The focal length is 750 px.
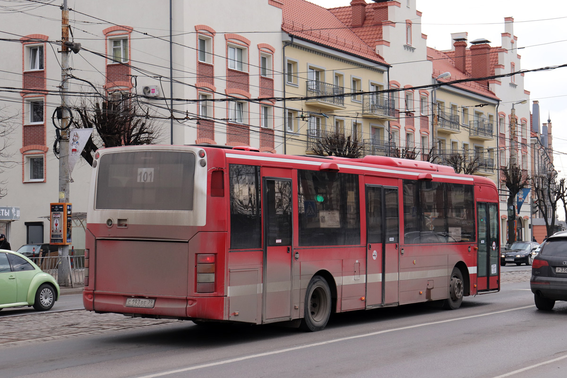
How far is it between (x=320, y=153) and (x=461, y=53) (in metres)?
34.0

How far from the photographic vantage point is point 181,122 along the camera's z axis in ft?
114

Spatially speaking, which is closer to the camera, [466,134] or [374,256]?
[374,256]

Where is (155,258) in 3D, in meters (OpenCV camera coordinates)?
(-1.82, 0.98, 10.62)

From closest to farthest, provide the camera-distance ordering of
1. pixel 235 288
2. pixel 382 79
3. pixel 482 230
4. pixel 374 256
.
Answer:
1. pixel 235 288
2. pixel 374 256
3. pixel 482 230
4. pixel 382 79

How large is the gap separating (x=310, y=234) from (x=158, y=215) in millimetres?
2712

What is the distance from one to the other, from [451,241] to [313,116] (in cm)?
2771

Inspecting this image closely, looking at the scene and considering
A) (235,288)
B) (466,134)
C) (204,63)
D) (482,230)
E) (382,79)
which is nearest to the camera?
(235,288)

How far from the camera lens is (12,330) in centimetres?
1266

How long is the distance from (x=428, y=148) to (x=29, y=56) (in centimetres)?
2928

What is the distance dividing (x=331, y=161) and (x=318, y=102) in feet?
97.7

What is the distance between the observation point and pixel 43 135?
3903 centimetres

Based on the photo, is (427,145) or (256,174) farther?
(427,145)

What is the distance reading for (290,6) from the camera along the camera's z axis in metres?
46.9

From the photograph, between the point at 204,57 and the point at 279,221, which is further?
the point at 204,57

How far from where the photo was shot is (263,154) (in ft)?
37.5

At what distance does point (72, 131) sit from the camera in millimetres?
23297

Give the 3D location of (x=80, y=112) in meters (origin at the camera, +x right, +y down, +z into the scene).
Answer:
(-7.94, -2.98, 29.17)

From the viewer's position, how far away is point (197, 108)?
1415 inches

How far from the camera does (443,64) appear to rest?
6569 cm

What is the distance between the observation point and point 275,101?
40.3 meters

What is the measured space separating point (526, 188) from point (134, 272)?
41.8 meters

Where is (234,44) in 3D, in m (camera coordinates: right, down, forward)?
(-2.49, -7.39, 38.12)
